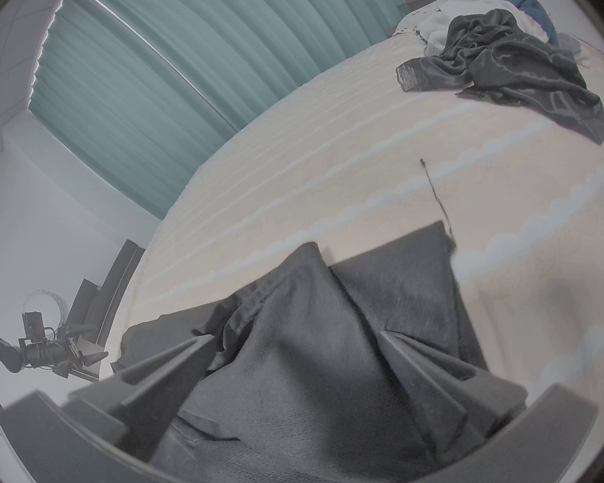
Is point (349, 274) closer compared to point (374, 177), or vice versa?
point (349, 274)

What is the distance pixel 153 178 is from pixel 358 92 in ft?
7.308

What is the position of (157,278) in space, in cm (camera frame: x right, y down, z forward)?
(-37.6, 9.6, 40.3)

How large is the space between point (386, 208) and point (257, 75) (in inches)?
59.50

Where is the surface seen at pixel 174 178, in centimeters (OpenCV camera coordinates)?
(-134.3, -68.1, 168.3)

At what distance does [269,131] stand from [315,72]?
1032 mm

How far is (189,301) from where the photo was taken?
0.239m

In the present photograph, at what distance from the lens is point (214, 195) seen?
464mm

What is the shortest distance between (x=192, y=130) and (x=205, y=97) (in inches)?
12.69

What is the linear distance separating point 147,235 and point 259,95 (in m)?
2.059

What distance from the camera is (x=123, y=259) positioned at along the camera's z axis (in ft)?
5.218

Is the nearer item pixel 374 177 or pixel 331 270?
pixel 331 270

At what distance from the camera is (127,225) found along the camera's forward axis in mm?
1701

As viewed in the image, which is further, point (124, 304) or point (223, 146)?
point (223, 146)

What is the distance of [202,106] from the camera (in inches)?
46.19

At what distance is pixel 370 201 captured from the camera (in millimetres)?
157

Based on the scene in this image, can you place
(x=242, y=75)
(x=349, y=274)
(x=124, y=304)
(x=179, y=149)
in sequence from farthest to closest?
(x=179, y=149) → (x=242, y=75) → (x=124, y=304) → (x=349, y=274)

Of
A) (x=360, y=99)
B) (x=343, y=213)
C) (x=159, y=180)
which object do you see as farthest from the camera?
(x=159, y=180)

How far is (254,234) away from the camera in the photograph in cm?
23.6

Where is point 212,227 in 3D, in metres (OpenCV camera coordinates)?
(-0.174, -0.027, 0.341)

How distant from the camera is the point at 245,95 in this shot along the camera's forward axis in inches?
45.24

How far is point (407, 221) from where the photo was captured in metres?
0.127

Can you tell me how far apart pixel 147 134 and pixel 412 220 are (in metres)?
2.123
